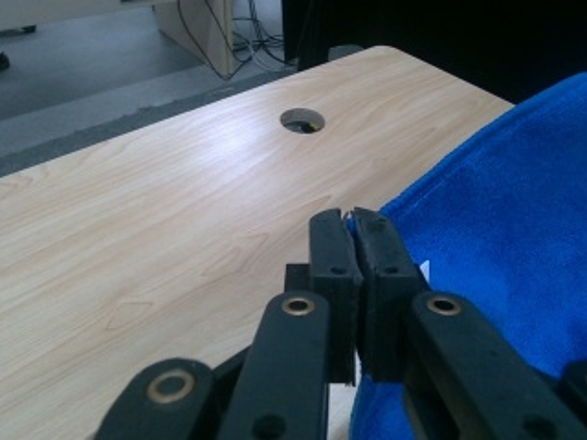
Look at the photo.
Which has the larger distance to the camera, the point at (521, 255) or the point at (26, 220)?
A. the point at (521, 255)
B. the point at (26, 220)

B. the point at (26, 220)

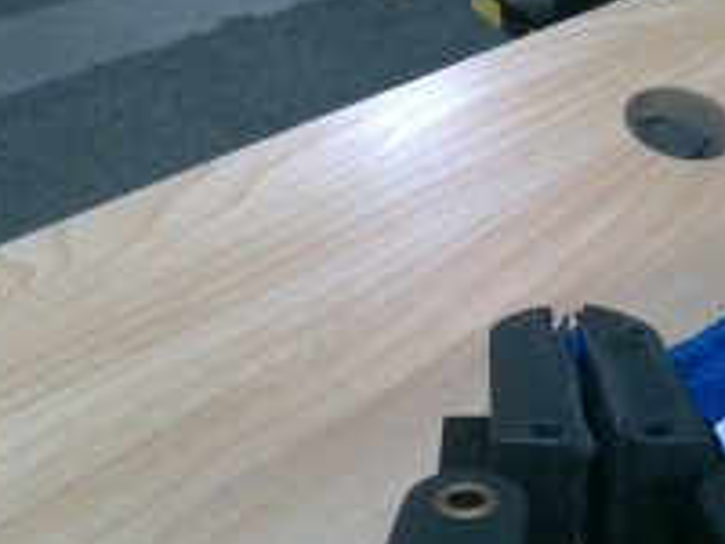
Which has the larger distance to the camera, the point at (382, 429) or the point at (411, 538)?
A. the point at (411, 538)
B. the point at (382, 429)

B. the point at (382, 429)

